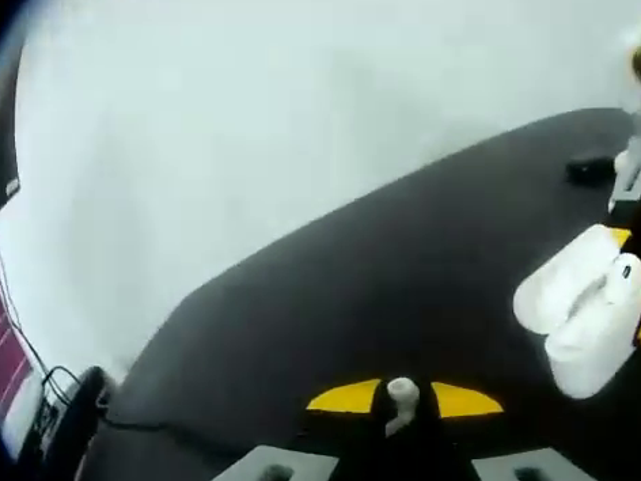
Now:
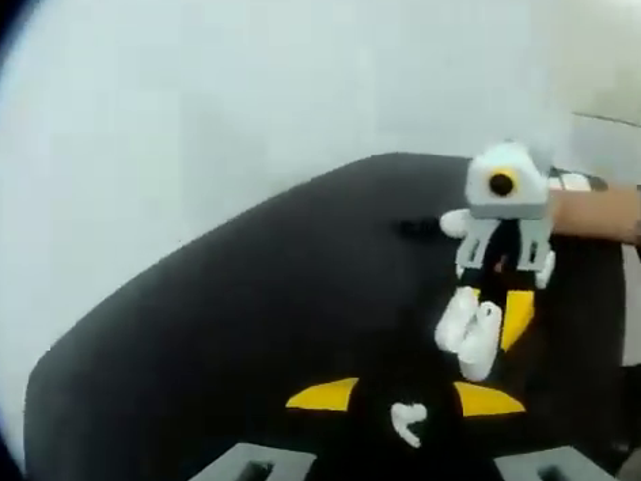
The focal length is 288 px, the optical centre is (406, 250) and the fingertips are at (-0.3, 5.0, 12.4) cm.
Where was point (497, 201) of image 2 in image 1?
out of view
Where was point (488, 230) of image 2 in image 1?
out of view
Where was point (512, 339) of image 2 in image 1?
out of view
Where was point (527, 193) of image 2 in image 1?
out of view
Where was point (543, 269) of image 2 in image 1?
out of view
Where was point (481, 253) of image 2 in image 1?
[640, 181]
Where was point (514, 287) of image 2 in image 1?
out of view
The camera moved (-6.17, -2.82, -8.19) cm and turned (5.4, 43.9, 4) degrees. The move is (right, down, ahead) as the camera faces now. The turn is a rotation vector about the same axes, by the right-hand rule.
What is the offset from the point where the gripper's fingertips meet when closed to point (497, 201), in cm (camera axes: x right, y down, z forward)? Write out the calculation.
Match in image 1: out of view, so can't triangulate
Estimated depth ≈ 25.4 cm
Right of the camera ≈ 8.4 cm
Down from the camera ≈ -4.5 cm
From the fingertips = (right, down, depth) - fingertips = (8.4, -4.5, 25.4) - (-0.3, 5.0, 12.4) = (8.7, -9.5, 13.0) cm
Would closing now pinch that exact spot? no
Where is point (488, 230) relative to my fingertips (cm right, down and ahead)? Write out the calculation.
Match in image 1: out of view, so can't triangulate
Estimated depth ≈ 27.1 cm
Right of the camera ≈ 7.9 cm
Down from the camera ≈ -1.9 cm
From the fingertips = (right, down, depth) - fingertips = (7.9, -1.9, 27.1) - (-0.3, 5.0, 12.4) = (8.2, -6.9, 14.7) cm
Would closing now pinch that exact spot? no
